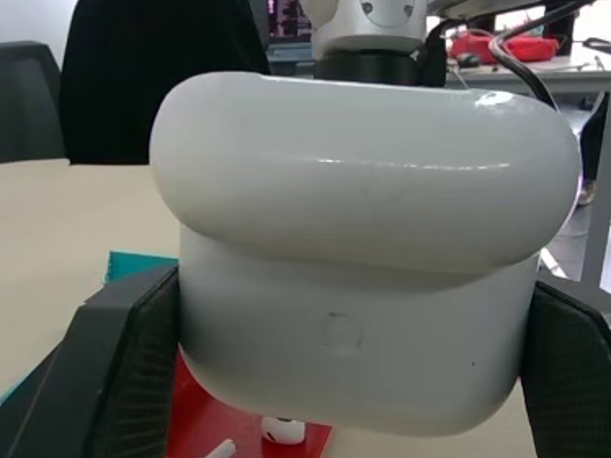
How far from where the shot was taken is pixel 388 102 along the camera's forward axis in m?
0.08

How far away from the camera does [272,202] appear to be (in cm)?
7.9

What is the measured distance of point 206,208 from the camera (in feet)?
0.27

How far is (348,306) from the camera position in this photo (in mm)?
86

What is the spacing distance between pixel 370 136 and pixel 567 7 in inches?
12.14

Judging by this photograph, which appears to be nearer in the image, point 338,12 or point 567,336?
point 567,336

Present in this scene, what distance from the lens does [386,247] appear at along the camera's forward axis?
0.08 metres

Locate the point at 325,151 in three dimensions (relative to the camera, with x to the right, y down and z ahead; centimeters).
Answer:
(0.2, -0.9, 7.8)

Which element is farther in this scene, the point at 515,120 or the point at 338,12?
the point at 338,12

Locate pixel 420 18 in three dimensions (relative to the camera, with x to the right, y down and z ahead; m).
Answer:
(0.051, -0.093, 0.289)

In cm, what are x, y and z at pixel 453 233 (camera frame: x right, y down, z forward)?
(1.7, 0.1, 7.6)

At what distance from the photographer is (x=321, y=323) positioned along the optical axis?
8.8cm

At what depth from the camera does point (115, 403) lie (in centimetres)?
6.6

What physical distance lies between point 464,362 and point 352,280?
1.9 cm

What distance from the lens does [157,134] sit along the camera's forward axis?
88 mm

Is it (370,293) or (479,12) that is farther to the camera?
(479,12)

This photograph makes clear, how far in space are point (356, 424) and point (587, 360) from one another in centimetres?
3.4

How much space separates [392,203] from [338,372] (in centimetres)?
2.7

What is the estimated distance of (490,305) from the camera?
84 mm
